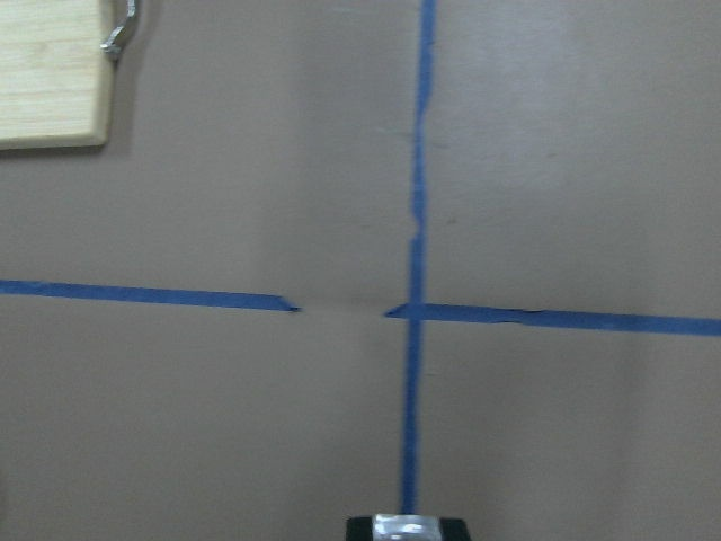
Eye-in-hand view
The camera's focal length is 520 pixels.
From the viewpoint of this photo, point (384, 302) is 317 mm away.
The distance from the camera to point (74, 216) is 360 mm.
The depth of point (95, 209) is 359 mm.
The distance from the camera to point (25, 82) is 364 mm.
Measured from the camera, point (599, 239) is 301 mm away.
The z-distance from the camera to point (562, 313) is 299 mm.
